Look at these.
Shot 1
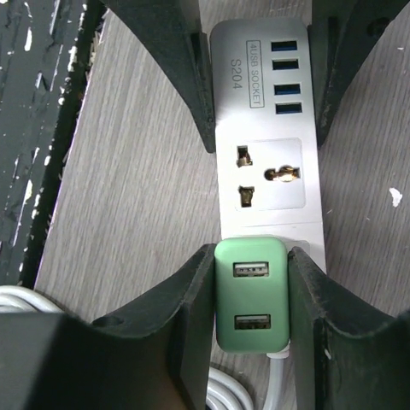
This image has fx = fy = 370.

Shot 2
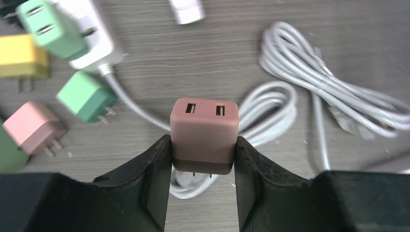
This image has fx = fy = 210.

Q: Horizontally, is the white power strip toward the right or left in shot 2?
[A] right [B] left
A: B
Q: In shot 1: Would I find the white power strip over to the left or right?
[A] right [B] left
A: A
